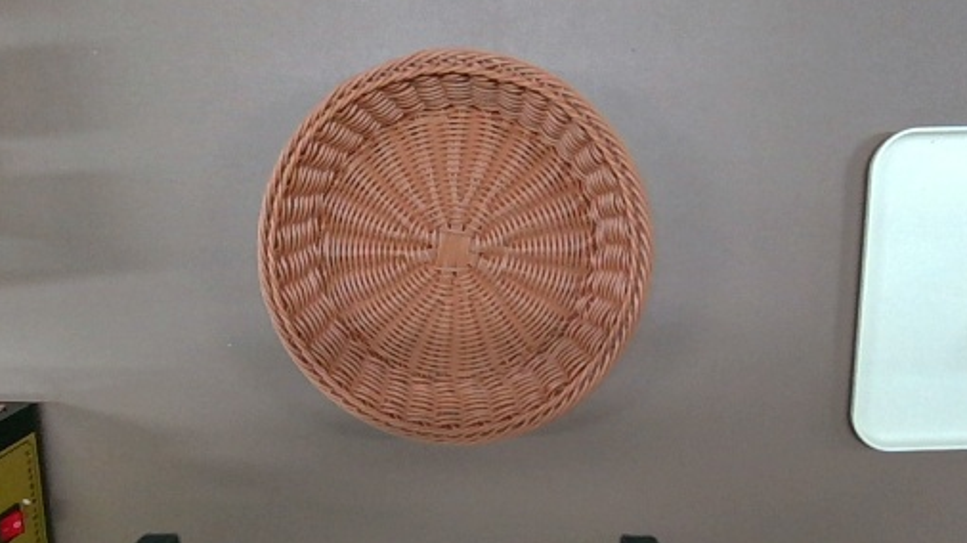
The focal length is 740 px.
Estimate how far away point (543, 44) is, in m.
0.58
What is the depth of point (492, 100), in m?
0.56
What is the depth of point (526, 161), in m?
0.58
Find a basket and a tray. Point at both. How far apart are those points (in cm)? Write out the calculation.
Basket: at (451, 247), depth ~ 59.7 cm
Tray: at (954, 301), depth ~ 60.5 cm
Gap across the image ~ 41.5 cm
Depth gap = 60.5 - 59.7 = 0.8 cm
Straight-line distance = sqrt(gap across the image**2 + depth gap**2) = sqrt(41.5**2 + 0.8**2) = 41.5 cm
